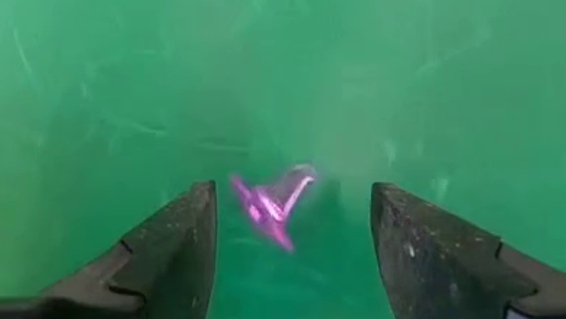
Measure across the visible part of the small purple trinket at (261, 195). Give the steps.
True size ~ 1.8 cm
Edges: (233, 187), (294, 206)
Apparent size = sqrt((294 - 233)**2 + (206 - 187)**2) = 64 px
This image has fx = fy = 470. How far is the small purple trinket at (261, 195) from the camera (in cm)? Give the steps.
Distance from the camera = focal length * true size / apparent size = 470 * 1.8 / 64 = 13.2 cm
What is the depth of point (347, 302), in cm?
12.7
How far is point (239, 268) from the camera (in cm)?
12.8
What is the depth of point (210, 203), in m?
0.095
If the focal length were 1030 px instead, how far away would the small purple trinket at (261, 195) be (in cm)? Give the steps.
Distance from the camera = focal length * true size / apparent size = 1030 * 1.8 / 64 = 29.0 cm
